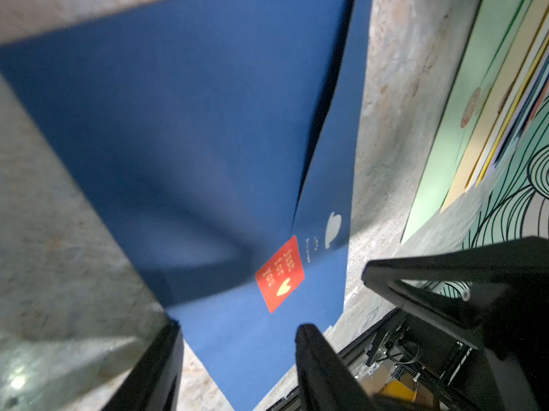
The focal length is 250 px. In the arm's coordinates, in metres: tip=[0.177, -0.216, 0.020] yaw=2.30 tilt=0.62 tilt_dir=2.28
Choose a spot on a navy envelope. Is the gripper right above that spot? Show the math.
Navy envelope: at (191, 101)
Where the gripper would land: (215, 303)
Error right in the picture ≈ -0.005 m
Error up in the picture ≈ 0.078 m
Picture right, in the arm's axes = (cos(yaw), sin(yaw)) = (cos(2.30), sin(2.30)) = (-0.666, 0.746)
Picture up, in the arm's axes = (-sin(yaw), cos(yaw)) = (-0.746, -0.666)
Move = error right × picture right + error up × picture up = -0.005 × (-0.666, 0.746) + 0.078 × (-0.746, -0.666) = (-0.055, -0.056) m
New position = tip + move = (0.177, -0.216) + (-0.055, -0.056) = (0.122, -0.272) m
Distance to move = √((-0.055)² + (-0.056)²) = 0.078 m
Lined up (within 0.02 m)? 0.078 ≥ 0.02, so no
